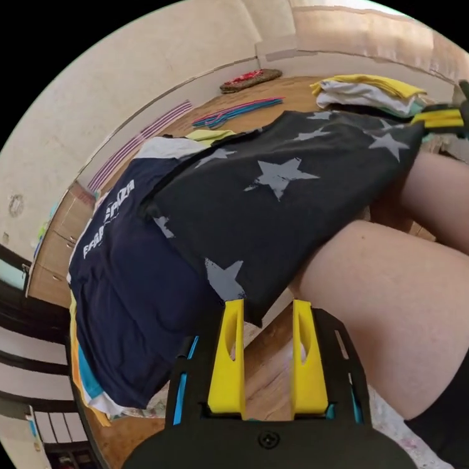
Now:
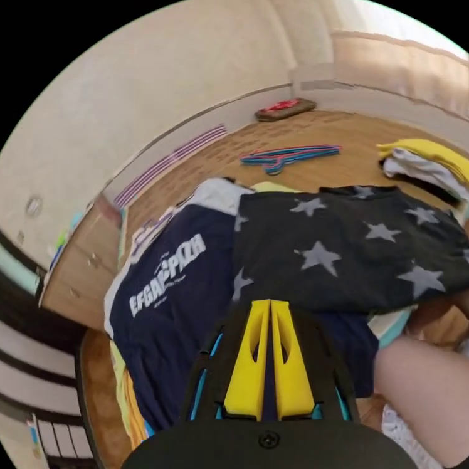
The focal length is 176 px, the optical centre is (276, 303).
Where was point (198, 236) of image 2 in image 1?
[132, 180]
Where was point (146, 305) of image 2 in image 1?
[93, 247]
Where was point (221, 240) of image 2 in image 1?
[146, 177]
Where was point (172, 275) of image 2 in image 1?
[111, 215]
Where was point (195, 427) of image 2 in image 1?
on the gripper
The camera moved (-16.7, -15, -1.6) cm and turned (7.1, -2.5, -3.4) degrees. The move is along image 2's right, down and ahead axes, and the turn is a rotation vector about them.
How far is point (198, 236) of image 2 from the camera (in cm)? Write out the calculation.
Match in image 1: (132, 180)
Lens distortion: too large to triangulate
Depth: about 37.4 cm
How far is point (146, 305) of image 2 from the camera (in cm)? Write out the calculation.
Match in image 1: (93, 247)
Lens distortion: too large to triangulate
Depth: about 37.1 cm
